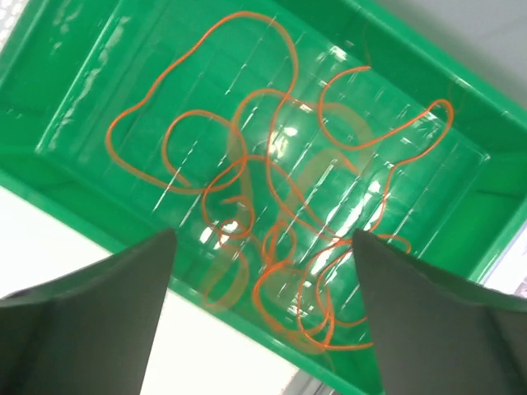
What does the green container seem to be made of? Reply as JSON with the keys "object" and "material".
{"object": "green container", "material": "plastic"}
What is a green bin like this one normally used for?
It is normally used for holding, storing or carrying things.
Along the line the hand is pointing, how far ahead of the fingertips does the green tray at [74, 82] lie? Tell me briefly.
17.6 centimetres.
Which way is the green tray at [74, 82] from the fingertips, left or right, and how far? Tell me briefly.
From here, 16.7 centimetres to the left.
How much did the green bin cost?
The photo doesn't show what the green bin cost, so I can't tell.
